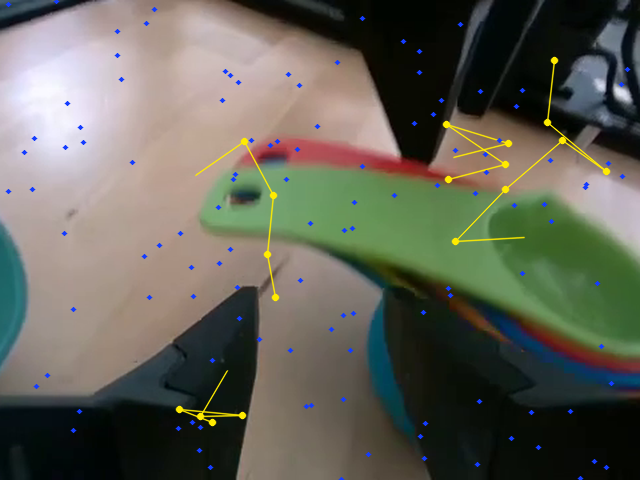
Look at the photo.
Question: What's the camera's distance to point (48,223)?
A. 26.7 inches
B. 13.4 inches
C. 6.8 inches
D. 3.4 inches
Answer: C

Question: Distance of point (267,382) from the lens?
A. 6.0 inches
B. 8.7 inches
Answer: A

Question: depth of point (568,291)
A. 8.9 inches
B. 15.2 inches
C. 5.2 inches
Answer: C

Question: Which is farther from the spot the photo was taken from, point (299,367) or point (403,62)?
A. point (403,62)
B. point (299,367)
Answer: B

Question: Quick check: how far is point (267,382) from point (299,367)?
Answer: 0.6 inches

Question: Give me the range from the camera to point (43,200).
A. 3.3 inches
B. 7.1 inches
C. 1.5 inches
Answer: B

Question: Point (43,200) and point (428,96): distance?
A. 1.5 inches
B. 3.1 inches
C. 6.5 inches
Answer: C

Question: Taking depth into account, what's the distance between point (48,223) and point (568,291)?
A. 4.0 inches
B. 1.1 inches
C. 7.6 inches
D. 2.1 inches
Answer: C

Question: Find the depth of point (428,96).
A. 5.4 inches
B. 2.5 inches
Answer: A

